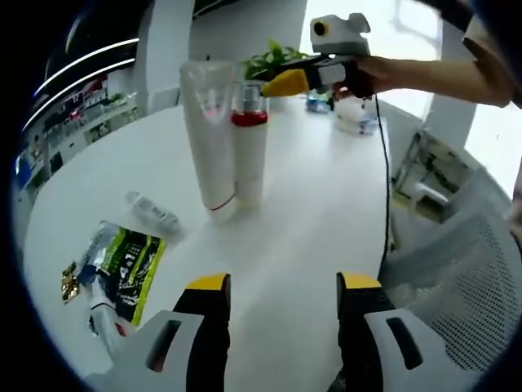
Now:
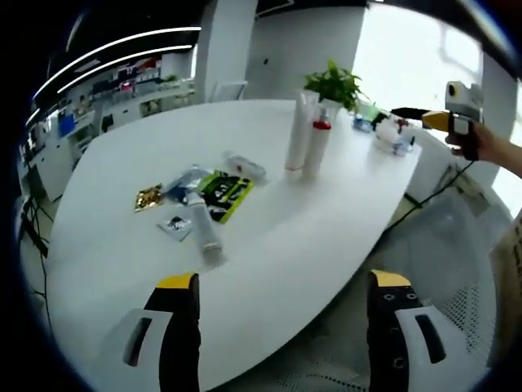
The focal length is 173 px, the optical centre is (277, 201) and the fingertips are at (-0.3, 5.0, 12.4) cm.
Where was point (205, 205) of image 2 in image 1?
[106, 305]
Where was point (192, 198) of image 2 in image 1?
[91, 296]
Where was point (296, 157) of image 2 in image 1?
[213, 189]
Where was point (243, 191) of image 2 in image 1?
[152, 261]
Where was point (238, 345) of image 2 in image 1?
out of view
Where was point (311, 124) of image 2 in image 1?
[228, 122]
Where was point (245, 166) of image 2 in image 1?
[149, 216]
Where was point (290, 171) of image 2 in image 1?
[212, 211]
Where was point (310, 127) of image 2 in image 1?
[228, 128]
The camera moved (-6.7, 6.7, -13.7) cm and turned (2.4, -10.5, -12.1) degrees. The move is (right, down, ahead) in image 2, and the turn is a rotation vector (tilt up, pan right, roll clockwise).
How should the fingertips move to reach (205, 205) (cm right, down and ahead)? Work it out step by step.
Same point in image 1: (106, 305)
Lens distortion: too large to triangulate
Depth ≈ 24.1 cm
Right of the camera ≈ -10.8 cm
Down from the camera ≈ 0.6 cm
Offset = (right, down, depth) - fingertips = (-10.8, 0.6, 24.1) - (-0.3, 5.0, 12.4) = (-10.5, -4.4, 11.7) cm
Between the fingers? no
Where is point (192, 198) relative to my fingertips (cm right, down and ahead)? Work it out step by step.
Same point in image 1: (91, 296)
Lens distortion: too large to triangulate
Depth ≈ 24.6 cm
Right of the camera ≈ -13.3 cm
Down from the camera ≈ -0.3 cm
Offset = (right, down, depth) - fingertips = (-13.3, -0.3, 24.6) - (-0.3, 5.0, 12.4) = (-13.0, -5.3, 12.2) cm
Between the fingers? no
